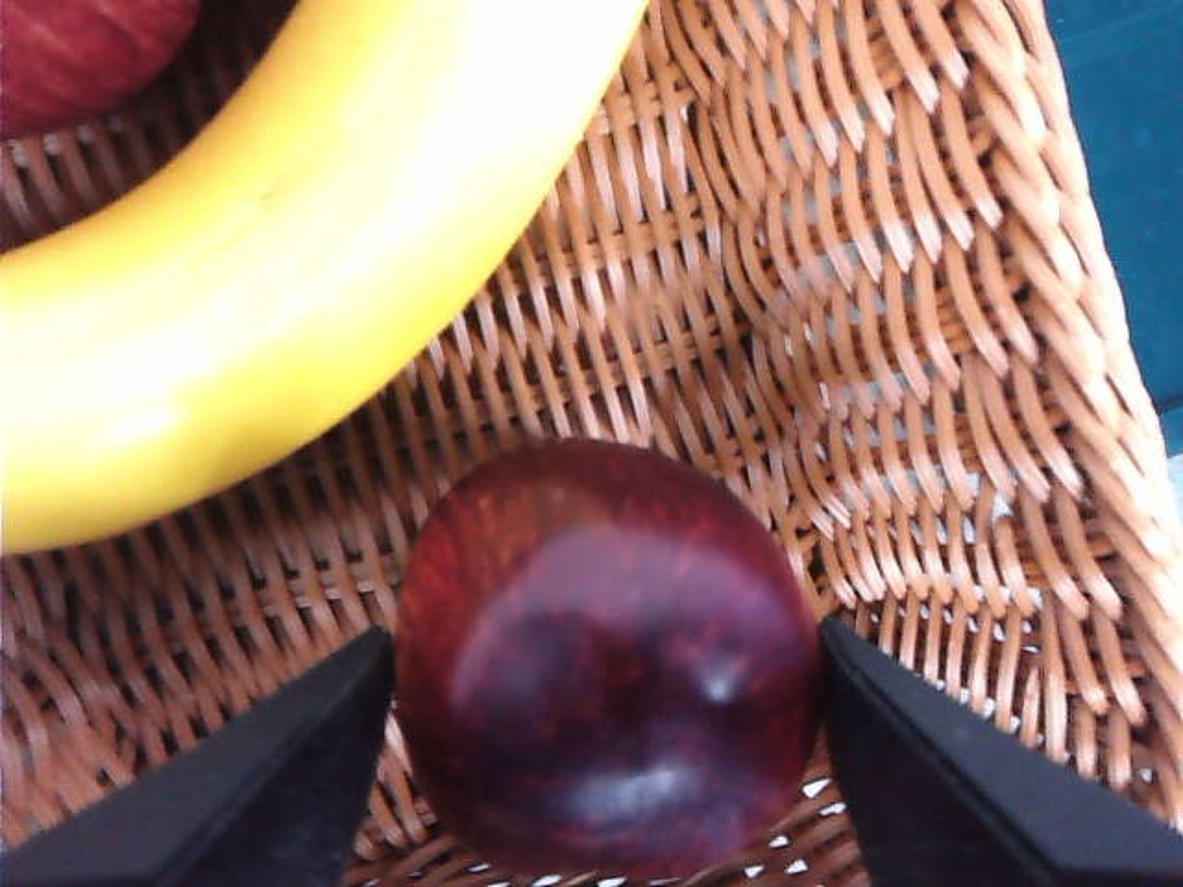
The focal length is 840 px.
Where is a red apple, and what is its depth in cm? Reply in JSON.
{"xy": [610, 666], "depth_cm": 9.7}
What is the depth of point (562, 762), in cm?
9.6
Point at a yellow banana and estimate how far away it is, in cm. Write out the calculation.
Location: (191, 331)
Endpoints: (202, 131), (401, 365)
Size in the image = sqrt((401 - 202)**2 + (365 - 131)**2) = 307 px
Real size ~ 4.1 cm
Depth = focal length * real size / size in the image = 840 * 4.1 / 307 = 11.2 cm
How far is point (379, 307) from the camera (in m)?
0.11
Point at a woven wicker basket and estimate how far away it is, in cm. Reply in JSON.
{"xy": [810, 268], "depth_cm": 14.7}
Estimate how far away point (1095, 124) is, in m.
0.18
